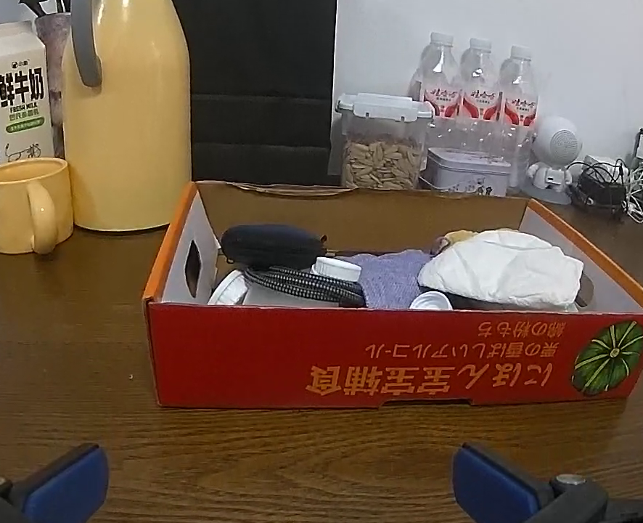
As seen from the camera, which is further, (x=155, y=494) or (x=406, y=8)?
(x=406, y=8)

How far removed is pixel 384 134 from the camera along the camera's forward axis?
2.171 feet

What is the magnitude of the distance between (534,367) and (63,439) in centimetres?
28.2

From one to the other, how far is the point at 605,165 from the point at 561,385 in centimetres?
59.1

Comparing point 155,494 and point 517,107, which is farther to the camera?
point 517,107

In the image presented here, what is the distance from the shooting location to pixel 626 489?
259mm

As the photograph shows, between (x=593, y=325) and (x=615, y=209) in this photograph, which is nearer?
(x=593, y=325)

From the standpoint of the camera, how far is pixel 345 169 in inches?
26.93

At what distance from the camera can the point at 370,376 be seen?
0.301 metres

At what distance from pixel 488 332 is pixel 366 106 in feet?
1.362

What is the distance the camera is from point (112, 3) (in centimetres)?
46.0

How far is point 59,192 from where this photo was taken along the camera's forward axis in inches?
19.50

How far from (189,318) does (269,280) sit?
84mm

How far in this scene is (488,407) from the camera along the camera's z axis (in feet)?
1.061

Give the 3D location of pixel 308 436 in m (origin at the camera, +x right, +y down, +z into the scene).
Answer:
(-0.006, 0.096, 0.290)

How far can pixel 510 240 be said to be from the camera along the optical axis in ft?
1.262

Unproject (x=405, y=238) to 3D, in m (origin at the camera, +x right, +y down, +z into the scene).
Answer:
(0.080, -0.022, 0.516)

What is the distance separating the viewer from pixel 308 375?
296 mm

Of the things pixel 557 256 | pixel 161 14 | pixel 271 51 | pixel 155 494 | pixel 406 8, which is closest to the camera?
pixel 155 494

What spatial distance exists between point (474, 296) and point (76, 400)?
263 millimetres

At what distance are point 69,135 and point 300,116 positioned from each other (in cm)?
27.9

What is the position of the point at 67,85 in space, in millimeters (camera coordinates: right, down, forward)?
(-251, -183, 485)

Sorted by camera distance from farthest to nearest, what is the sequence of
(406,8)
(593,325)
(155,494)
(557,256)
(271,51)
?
(406,8) → (271,51) → (557,256) → (593,325) → (155,494)
